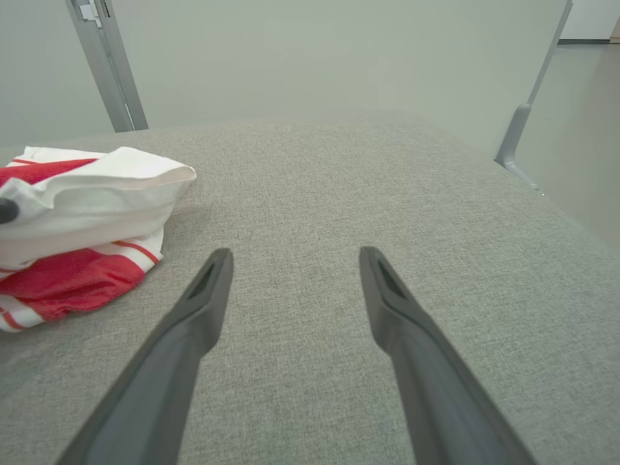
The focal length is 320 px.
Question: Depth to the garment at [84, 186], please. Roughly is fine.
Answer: 16 cm

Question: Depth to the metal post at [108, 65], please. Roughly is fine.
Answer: 58 cm

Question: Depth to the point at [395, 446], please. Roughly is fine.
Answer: 14 cm

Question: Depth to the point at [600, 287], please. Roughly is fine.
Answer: 22 cm

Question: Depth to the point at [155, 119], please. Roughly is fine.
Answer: 68 cm

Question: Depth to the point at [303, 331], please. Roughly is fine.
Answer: 18 cm

